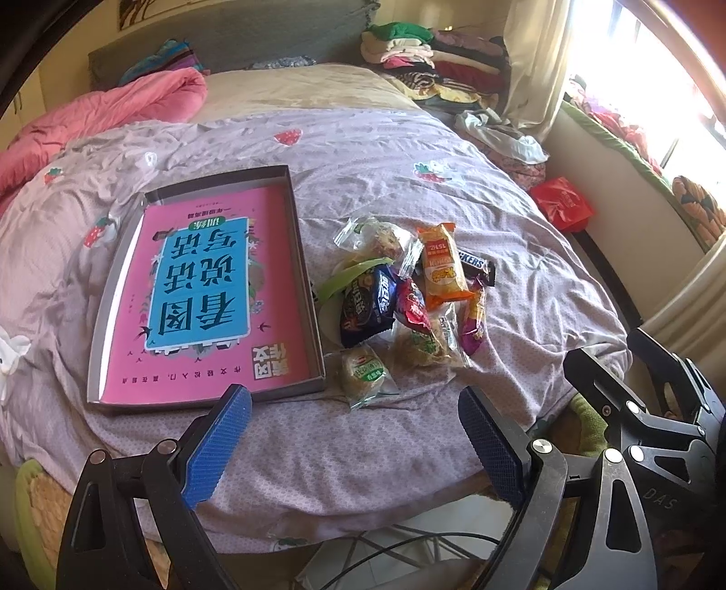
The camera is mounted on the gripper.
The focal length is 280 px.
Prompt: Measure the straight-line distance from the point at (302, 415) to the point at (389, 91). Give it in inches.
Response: 45.2 inches

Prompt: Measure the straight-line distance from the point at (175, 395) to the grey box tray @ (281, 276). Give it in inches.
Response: 6.2 inches

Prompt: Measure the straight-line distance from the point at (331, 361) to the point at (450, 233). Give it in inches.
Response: 7.7 inches

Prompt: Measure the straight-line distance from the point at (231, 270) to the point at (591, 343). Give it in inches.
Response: 17.5 inches

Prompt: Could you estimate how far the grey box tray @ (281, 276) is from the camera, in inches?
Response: 11.0 inches

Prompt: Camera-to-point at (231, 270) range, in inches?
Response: 10.8 inches

